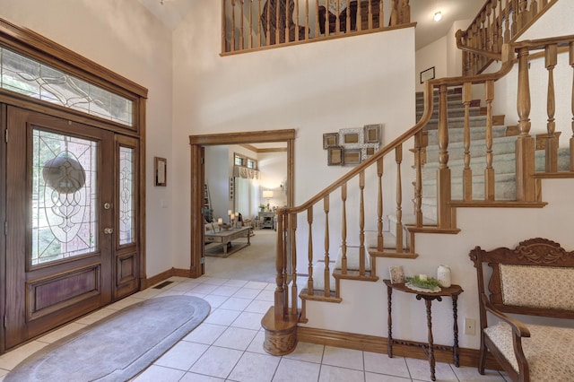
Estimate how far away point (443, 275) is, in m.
1.775
